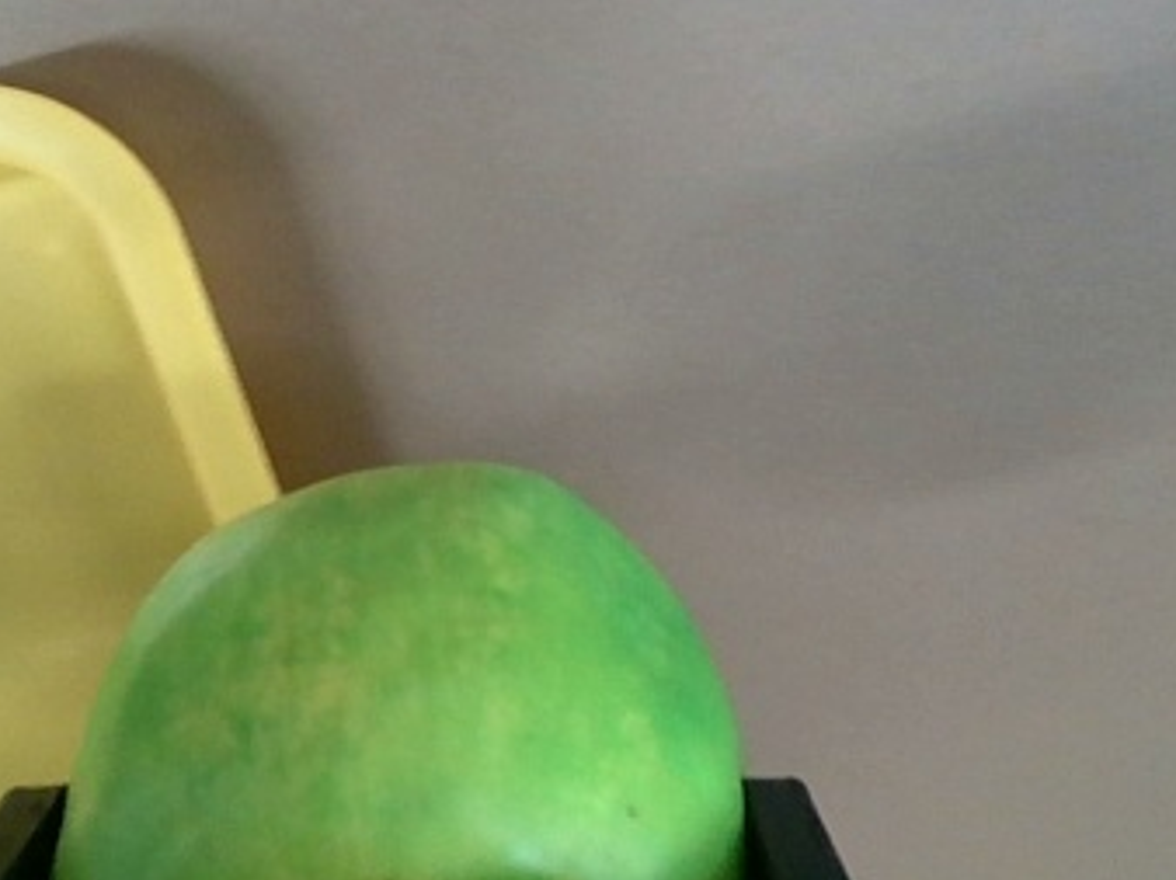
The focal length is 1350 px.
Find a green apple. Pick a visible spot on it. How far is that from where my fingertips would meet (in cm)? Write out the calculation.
Where the fingertips would meet: at (406, 826), depth ≈ 16.4 cm
Green apple: at (398, 860), depth ≈ 12.3 cm
Forward = object depth - fingertip depth = 12.3 - 16.4 = -4.1 cm
Right of the fingertips ≈ 0.2 cm
Down from the fingertips ≈ -1.2 cm
Distance = √(forward² + right² + down²) = √((-4.1)² + 0.2² + (-1.2)²) = 4.3 cm
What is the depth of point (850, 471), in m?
0.294
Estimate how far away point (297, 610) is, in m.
0.139
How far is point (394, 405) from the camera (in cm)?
29.1
